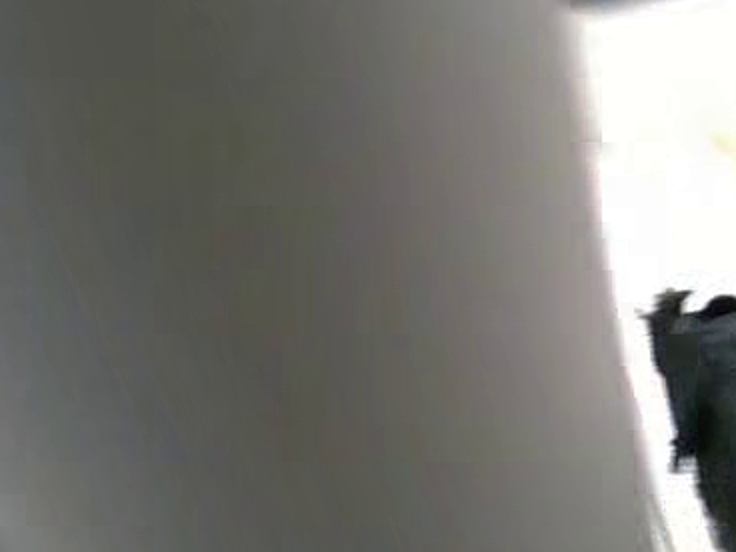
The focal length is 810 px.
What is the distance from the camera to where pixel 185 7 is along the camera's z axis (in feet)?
0.143

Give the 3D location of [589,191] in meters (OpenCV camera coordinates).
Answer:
(0.016, -0.006, 0.057)

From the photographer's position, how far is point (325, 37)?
4.6cm

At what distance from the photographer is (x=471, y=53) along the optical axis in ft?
0.160

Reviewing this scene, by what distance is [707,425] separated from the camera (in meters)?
0.077

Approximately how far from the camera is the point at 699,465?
0.081 meters

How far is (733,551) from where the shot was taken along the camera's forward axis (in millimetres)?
74

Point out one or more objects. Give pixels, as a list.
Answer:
- leg (209, 283)

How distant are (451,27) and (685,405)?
0.053 m

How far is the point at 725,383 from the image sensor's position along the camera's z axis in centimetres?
7.5

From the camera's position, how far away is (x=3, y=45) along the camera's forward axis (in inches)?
1.77

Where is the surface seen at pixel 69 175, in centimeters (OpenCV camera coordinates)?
(-1.7, -0.6, 4.7)
